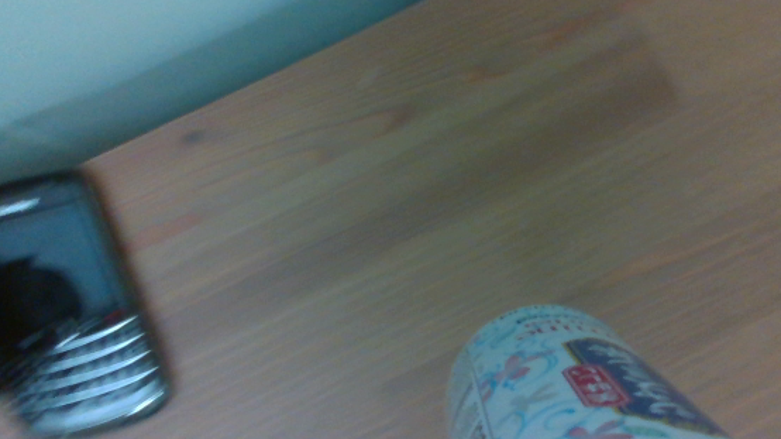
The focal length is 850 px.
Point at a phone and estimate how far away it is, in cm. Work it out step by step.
Location: (69, 325)
Edges: (20, 184), (88, 434)
Apparent size = sqrt((88 - 20)^2 + (434 - 184)^2) = 259 px
Real size ≈ 10.8 cm
Distance = focal length * real size / apparent size = 850 * 10.8 / 259 = 35.4 cm
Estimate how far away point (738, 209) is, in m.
0.36
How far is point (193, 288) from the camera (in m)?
0.35
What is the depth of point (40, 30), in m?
0.35
